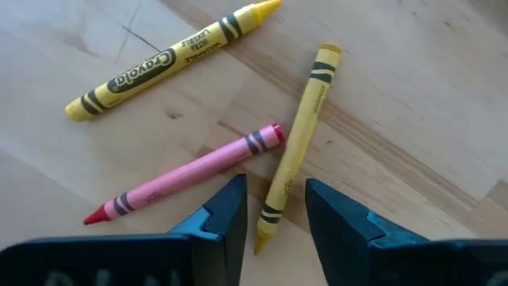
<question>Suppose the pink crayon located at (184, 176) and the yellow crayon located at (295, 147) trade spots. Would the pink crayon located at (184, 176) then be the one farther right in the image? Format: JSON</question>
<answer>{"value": "yes"}</answer>
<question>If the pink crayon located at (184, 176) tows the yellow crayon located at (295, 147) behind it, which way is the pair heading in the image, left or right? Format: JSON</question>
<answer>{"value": "left"}</answer>
